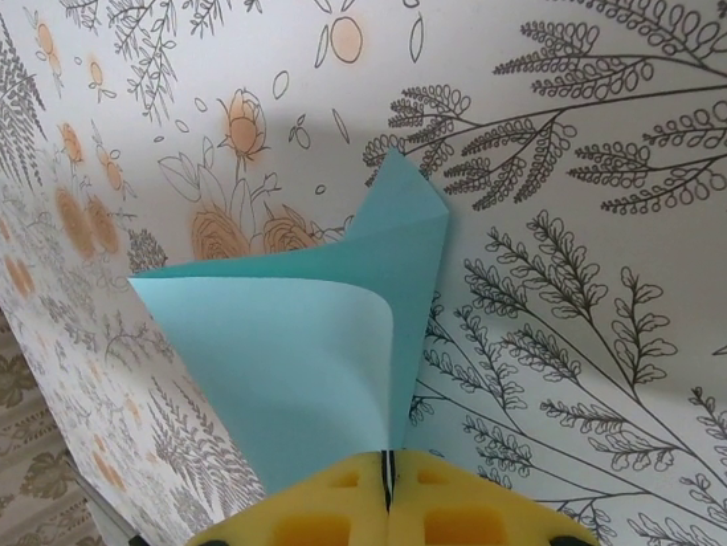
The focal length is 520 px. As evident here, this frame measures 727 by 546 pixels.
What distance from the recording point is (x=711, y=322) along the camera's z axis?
3.17 inches

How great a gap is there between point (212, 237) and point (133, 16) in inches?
2.90

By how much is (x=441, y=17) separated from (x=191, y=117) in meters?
0.097

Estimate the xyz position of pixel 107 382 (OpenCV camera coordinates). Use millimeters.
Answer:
(-180, 77, 367)

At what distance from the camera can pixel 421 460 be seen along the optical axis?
0.084 metres

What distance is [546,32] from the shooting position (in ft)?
0.270

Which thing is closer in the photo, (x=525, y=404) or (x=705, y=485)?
(x=705, y=485)

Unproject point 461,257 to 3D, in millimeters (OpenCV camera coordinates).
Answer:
(21, -3, 111)

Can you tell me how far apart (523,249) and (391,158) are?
35 millimetres

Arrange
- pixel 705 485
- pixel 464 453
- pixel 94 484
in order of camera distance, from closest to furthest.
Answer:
pixel 705 485 < pixel 464 453 < pixel 94 484

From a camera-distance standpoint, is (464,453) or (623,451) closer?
(623,451)

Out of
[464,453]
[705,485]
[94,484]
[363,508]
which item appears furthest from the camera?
[94,484]

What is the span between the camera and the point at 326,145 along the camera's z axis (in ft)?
0.416

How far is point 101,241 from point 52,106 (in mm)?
66

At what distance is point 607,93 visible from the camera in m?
0.079

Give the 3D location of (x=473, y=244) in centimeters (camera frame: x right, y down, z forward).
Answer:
(2.3, -0.6, 10.7)

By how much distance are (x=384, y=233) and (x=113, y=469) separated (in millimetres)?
480

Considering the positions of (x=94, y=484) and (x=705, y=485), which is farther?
(x=94, y=484)

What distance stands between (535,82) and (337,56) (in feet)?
0.155

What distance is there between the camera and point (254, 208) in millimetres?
158

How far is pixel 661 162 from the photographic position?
0.077 metres

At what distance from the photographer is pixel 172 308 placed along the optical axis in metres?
0.126

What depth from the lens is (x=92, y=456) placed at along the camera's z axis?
0.535 m
